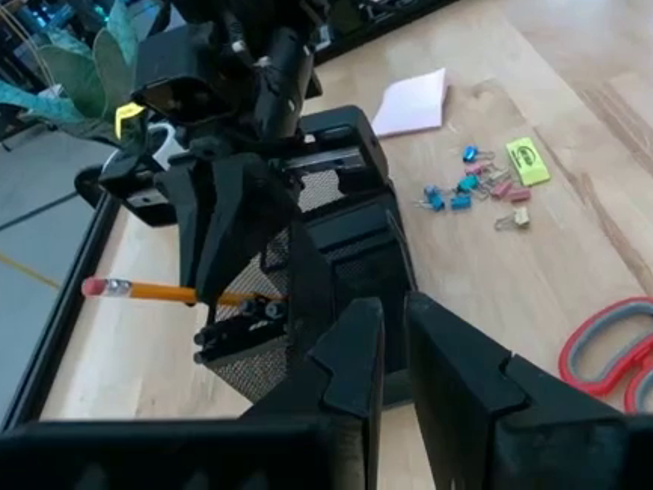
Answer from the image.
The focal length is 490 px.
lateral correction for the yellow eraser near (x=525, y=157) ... right
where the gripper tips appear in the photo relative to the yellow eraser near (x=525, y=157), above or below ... below
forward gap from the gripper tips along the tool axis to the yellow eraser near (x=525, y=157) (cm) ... 28.9
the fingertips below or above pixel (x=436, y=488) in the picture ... above
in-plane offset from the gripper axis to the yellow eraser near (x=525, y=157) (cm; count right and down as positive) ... 13.4, 2.8
